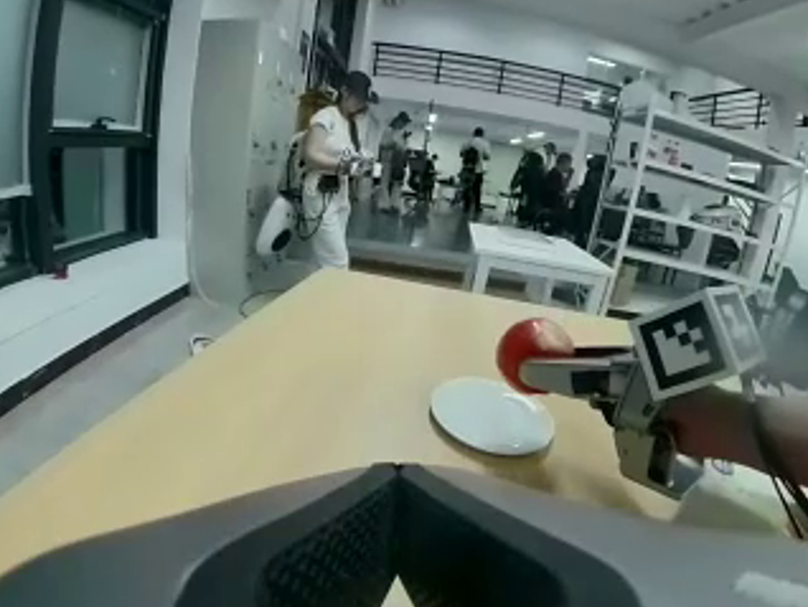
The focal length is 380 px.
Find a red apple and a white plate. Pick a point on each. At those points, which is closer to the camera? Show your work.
Red apple: pixel (539, 336), depth ≈ 36.2 cm
White plate: pixel (481, 415), depth ≈ 43.2 cm
Compare the depths: 36.2 < 43.2
Answer: red apple
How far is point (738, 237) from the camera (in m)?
2.769
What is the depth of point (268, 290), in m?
2.681
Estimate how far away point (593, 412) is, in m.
0.472
